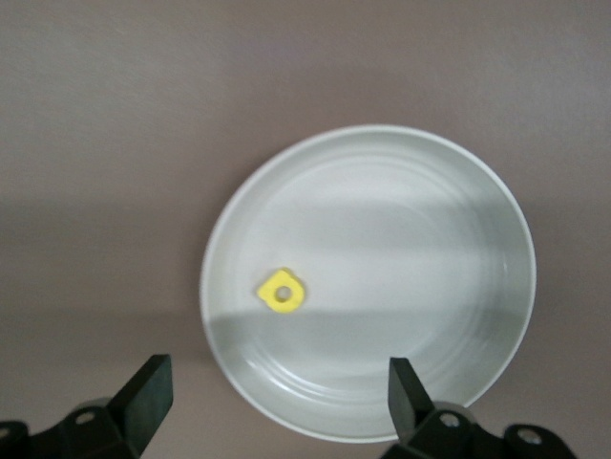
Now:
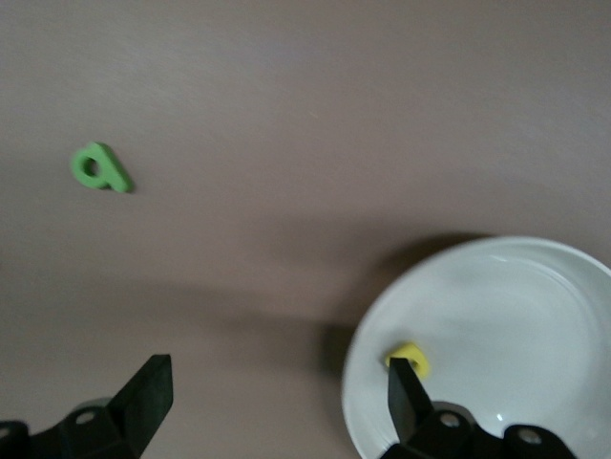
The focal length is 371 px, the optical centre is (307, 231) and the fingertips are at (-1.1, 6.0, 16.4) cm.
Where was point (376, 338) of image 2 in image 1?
[244, 271]
